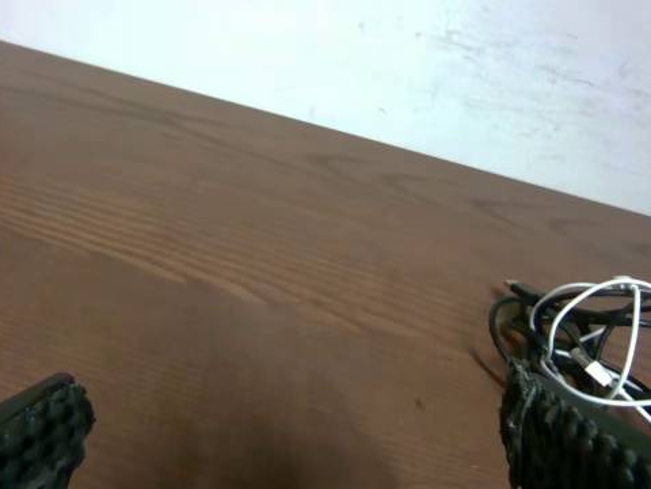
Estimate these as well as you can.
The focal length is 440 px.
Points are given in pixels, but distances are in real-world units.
For the log: distance between point column 613, row 103 and point column 3, row 428? Reply in plain English.
Just about 65.4 centimetres.
For the log: distance between point column 529, row 133 and point column 480, row 150? Reply in plain English.
Just about 6.1 centimetres.
For the log: distance between point column 502, row 234 and point column 395, row 222? Reply in plain English.
Just about 12.3 centimetres.
For this image, determine the depth of point column 634, row 136. Reply in plain English.
About 56.6 centimetres.
depth of point column 3, row 428
Reply in plain English.
I'd estimate 6.9 centimetres.
In this picture, how far from the camera is point column 395, row 222? Reply in plain English.
45.5 centimetres.
In terms of distance to the camera, which is greater: point column 502, row 234 or point column 529, row 133? Reply in plain English.
My answer is point column 529, row 133.
How far does the camera sit from point column 613, row 103? Reply in plain English.
Close to 54.7 centimetres.
